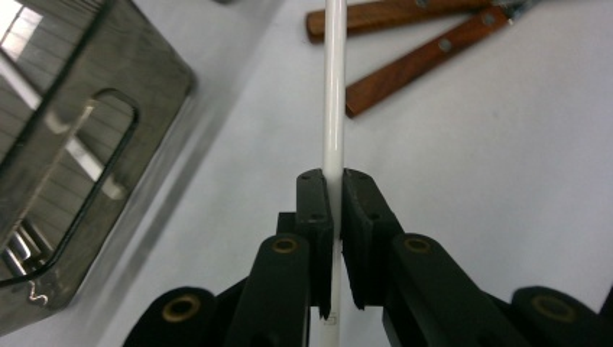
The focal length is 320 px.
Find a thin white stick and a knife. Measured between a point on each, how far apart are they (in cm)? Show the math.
Thin white stick: at (330, 133), depth ≈ 8.8 cm
Knife: at (378, 86), depth ≈ 16.2 cm
Difference across the image ≈ 4.6 cm
Depth difference = 16.2 - 8.8 = 7.4 cm
Distance = √(difference across the image² + depth difference²) = √(4.6² + 7.4²) = 8.7 cm
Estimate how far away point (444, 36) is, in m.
0.163
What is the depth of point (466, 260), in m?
0.161
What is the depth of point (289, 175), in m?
0.169
